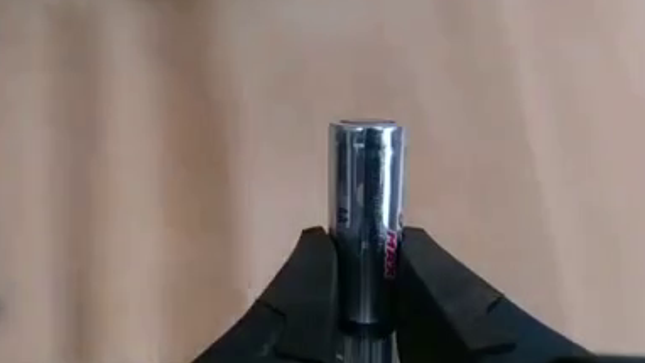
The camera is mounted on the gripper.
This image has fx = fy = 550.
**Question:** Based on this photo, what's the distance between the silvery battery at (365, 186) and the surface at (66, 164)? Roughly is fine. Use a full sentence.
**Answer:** In the real scene, the silvery battery at (365, 186) and the surface at (66, 164) are separated by 220 millimeters, point to point.

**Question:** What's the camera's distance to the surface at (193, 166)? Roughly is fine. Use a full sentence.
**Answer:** The image puts the surface at (193, 166) at a depth of 262 millimeters.

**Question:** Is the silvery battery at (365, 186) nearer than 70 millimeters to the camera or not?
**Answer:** nope

